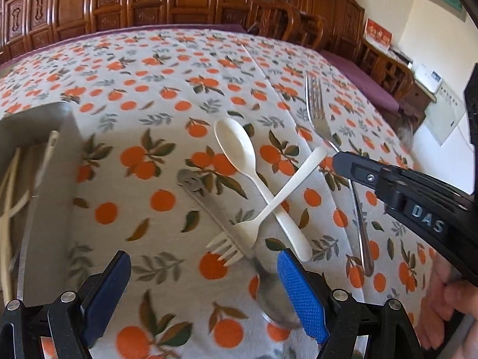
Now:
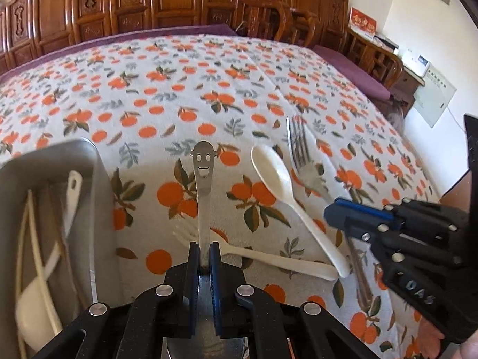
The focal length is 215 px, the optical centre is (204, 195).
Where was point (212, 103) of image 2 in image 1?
[195, 85]
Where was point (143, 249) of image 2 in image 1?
[96, 200]
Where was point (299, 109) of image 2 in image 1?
[285, 97]
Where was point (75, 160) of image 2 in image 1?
[55, 120]
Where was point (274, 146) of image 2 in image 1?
[246, 124]
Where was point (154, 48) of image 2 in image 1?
[157, 39]
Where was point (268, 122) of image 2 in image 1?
[247, 104]
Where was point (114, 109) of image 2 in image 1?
[105, 86]
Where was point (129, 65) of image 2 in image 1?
[130, 51]
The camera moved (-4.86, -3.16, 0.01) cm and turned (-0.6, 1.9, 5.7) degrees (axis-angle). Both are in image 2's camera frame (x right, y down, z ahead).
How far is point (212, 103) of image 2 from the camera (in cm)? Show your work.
In image 1: (195, 85)
Lens distortion: too large to triangulate
Estimated depth: about 27.9 cm
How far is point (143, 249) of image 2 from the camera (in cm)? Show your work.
In image 1: (96, 200)
Lens distortion: too large to triangulate
Estimated depth: about 16.6 cm
